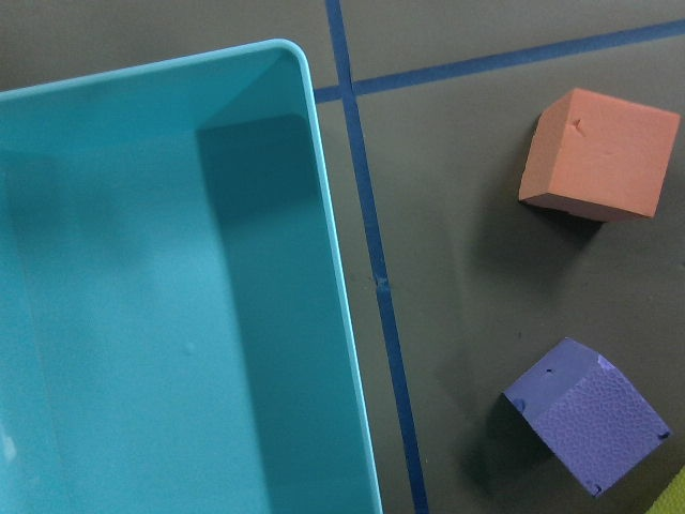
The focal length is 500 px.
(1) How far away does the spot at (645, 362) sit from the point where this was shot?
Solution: 34.7 centimetres
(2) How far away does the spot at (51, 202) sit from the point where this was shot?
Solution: 35.2 centimetres
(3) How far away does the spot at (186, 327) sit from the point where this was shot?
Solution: 35.4 centimetres
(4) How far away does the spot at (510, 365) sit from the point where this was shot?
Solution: 35.0 centimetres
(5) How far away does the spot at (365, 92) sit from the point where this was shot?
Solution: 34.3 centimetres
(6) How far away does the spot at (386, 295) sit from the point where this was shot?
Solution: 35.0 centimetres
